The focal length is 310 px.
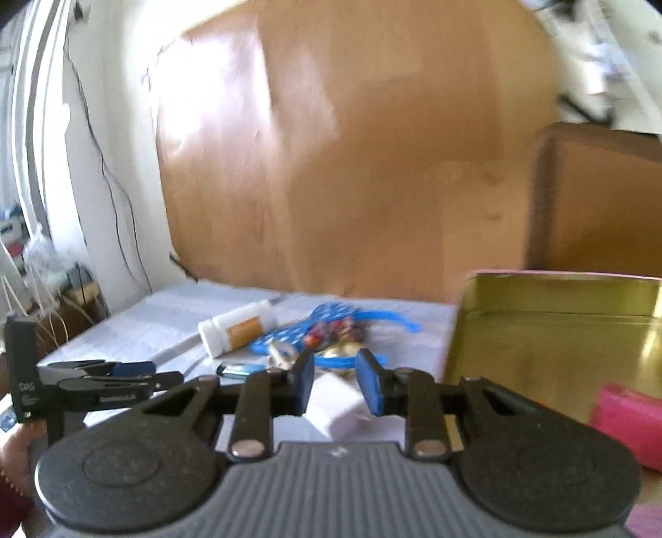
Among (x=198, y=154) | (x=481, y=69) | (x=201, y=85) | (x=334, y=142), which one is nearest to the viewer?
(x=481, y=69)

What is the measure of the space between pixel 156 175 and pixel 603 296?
0.868m

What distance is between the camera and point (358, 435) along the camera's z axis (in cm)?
24.4

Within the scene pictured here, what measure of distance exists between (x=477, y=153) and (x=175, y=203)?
0.607 metres

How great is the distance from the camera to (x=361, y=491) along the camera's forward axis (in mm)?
44

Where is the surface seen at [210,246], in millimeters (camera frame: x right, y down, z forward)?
(-271, -82, 603)

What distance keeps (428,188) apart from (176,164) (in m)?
0.512

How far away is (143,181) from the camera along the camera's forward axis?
2.080ft

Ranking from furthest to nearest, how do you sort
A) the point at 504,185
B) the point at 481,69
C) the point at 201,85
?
1. the point at 201,85
2. the point at 504,185
3. the point at 481,69

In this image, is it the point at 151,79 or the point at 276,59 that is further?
the point at 151,79

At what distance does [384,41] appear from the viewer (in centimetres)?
29.6

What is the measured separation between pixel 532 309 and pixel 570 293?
54mm

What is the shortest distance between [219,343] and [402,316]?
25.2cm

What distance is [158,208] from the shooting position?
2.120 feet

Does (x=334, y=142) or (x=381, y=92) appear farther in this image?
(x=334, y=142)

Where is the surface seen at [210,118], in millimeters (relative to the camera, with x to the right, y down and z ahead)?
(-233, -303, 462)

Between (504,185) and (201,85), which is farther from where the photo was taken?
(201,85)

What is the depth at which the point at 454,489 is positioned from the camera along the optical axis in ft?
0.143

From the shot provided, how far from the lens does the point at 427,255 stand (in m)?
0.421

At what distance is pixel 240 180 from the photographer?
1.604 ft

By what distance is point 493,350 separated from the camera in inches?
12.22

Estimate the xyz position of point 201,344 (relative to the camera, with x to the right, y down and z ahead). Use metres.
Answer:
(-0.205, 0.087, 0.419)

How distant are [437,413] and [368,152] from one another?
373 mm
